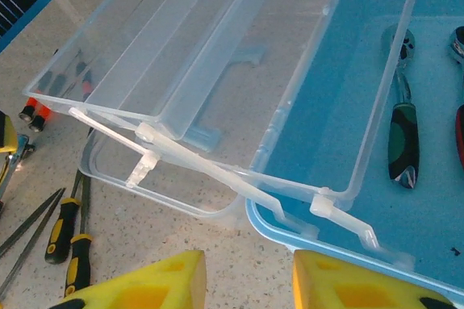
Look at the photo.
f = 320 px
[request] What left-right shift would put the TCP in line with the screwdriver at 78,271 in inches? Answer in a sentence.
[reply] The sideways correction needed to align the end effector with the screwdriver at 78,271 is 5.3 inches left.
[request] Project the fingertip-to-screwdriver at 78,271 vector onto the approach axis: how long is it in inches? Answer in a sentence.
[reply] The along-axis distance from the fingertips to the screwdriver at 78,271 works out to 4.5 inches.
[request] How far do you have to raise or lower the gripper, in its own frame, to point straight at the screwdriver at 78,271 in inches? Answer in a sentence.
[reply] From the hand camera's perspective, the screwdriver at 78,271 is offset from the gripper centerline by 5.0 inches down.
